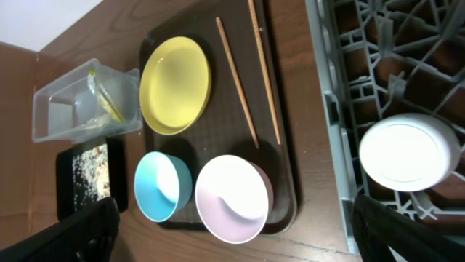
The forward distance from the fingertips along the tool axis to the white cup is 0.078 meters.
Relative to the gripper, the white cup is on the right.
